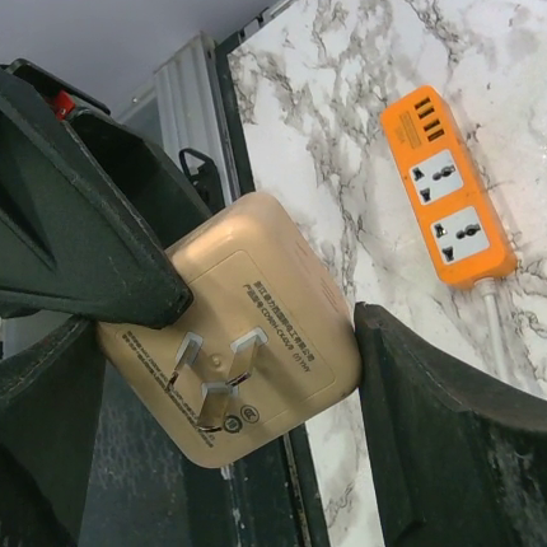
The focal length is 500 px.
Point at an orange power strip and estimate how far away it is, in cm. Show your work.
Pixel: (459, 225)
Edge pixels: (411, 204), (477, 175)
Span in the image = sqrt((477 - 411)^2 + (204 - 175)^2) = 72 px
True span ≈ 5.1 cm
Depth = focal length * true span / span in the image = 500 * 5.1 / 72 = 35.4 cm
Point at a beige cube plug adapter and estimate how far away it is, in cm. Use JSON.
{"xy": [260, 356], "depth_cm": 12.6}
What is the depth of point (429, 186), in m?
0.376
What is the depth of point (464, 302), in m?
0.373
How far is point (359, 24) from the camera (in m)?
0.490
